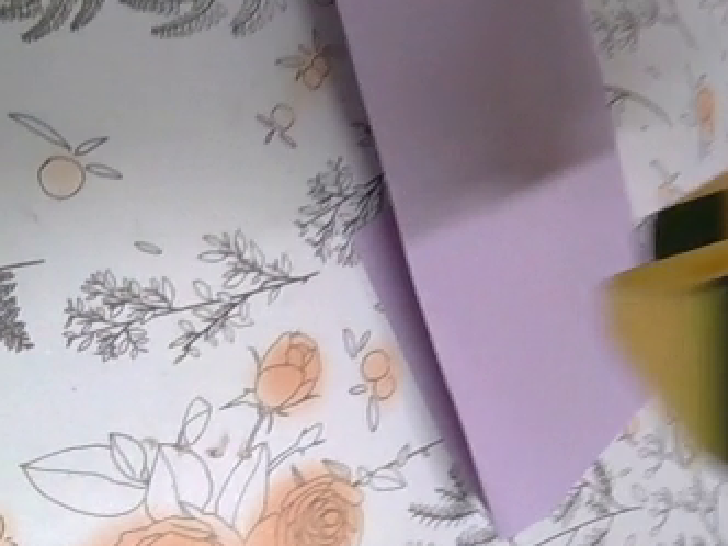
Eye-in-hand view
What's the distance from my viewpoint to the spot at pixel <501, 194>? Use millimeters.
Answer: 236
Range to the sheet near <503, 229>? Use millimeters.
Answer: 236
How far off is the sheet near <503, 229> from the paper near <481, 185>? Use millimeters.
Answer: 14
What's the distance to the paper near <481, 185> from the camera position? Use millimeters.
Answer: 230
